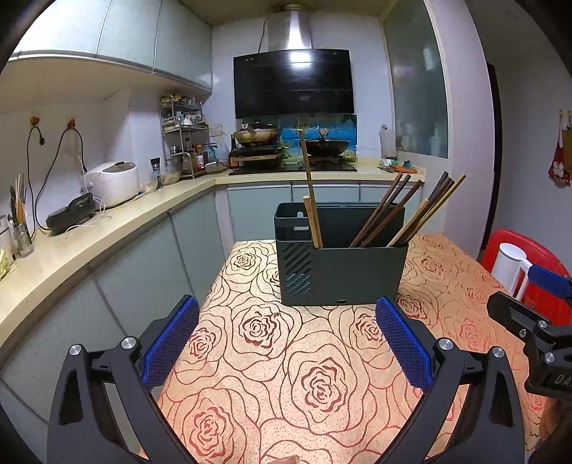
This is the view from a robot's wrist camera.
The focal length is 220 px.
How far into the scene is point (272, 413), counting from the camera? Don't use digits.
Nineteen centimetres.
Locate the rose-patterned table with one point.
(272, 357)
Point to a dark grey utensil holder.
(343, 271)
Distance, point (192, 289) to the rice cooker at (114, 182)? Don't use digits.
Sixty-three centimetres.
